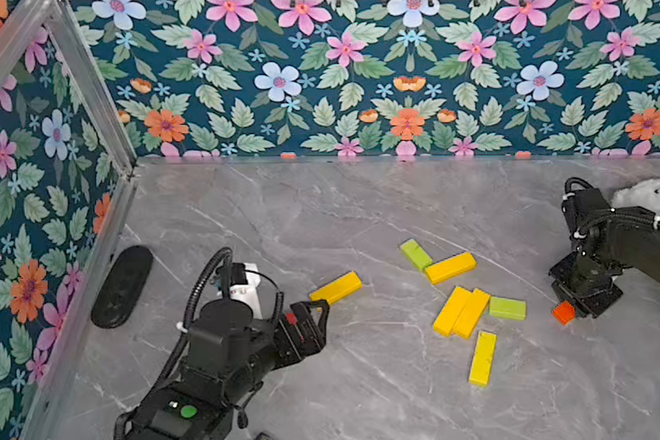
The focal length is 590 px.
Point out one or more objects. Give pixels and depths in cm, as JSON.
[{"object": "yellow block", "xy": [461, 264], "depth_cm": 105.4}, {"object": "black oval pad", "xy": [128, 269], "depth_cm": 101.4}]
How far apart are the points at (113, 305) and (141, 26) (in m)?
0.48
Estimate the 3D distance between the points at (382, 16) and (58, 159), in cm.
62.6
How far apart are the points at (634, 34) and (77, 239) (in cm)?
108.7
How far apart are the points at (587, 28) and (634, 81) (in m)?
0.16
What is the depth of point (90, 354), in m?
0.96
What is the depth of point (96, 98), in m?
1.11
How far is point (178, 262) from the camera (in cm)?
107.1
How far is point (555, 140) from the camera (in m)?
1.23
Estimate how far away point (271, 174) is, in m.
1.21
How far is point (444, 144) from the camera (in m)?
1.24
